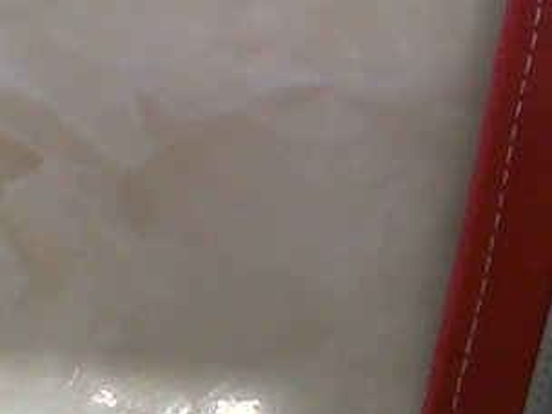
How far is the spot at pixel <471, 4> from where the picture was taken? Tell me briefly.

Its depth is about 3.7 inches.

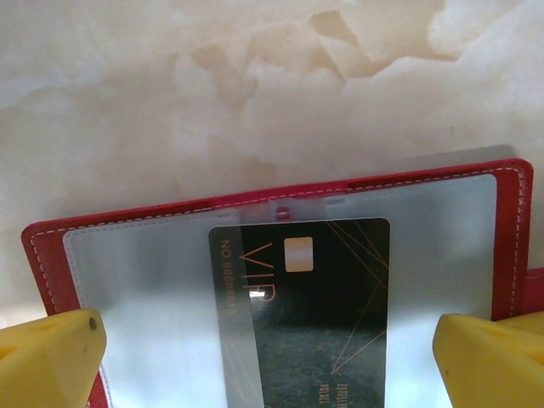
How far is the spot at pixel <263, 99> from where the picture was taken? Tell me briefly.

Its depth is about 4.0 inches.

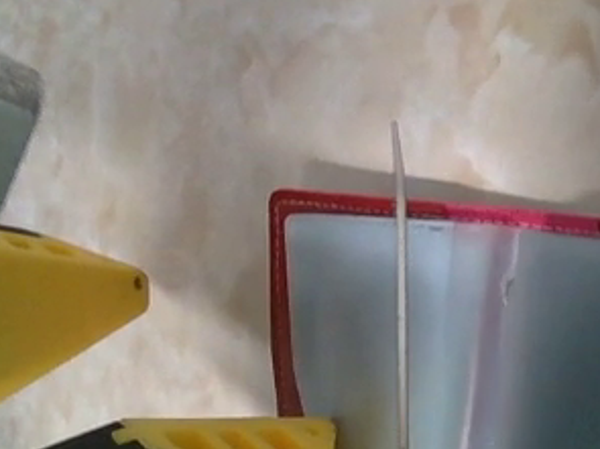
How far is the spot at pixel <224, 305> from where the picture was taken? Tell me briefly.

Its depth is about 10.1 inches.

